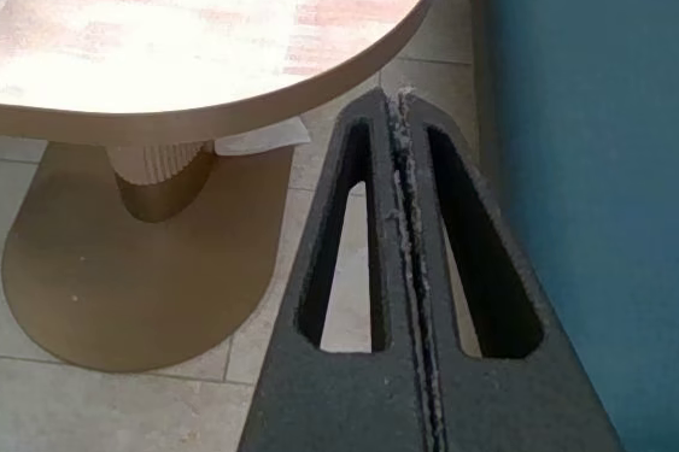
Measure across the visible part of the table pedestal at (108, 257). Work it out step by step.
Actual size ~ 38.2 cm
Edge pixels: (4, 257), (274, 257)
Apparent size = 274 - 4 = 270 px
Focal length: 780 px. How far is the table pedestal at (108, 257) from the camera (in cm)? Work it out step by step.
Distance = focal length * actual size / apparent size = 780 * 38.2 / 270 = 110.4 cm
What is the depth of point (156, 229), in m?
1.121
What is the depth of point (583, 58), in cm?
76.1
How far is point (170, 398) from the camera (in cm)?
97.3
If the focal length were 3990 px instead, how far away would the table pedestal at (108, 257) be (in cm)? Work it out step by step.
Distance = focal length * actual size / apparent size = 3990 * 38.2 / 270 = 564.5 cm
